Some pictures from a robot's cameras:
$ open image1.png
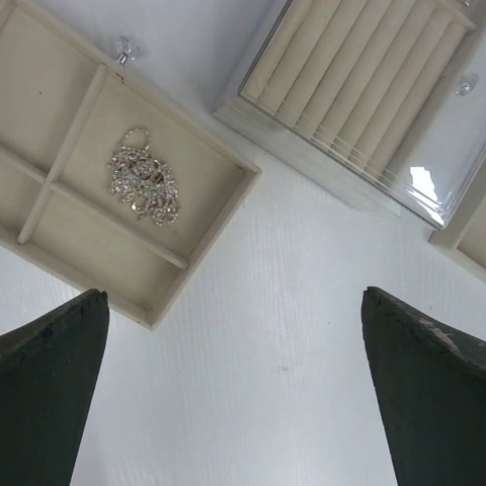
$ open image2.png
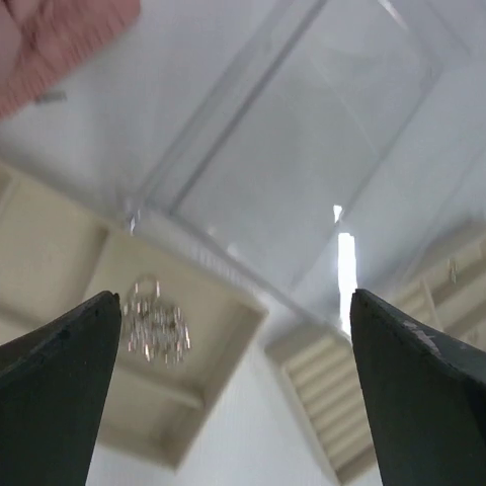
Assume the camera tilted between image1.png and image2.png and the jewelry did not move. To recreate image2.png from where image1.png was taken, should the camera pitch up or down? up
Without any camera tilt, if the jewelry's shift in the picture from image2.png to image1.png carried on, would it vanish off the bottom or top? top
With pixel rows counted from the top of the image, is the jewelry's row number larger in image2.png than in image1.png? yes
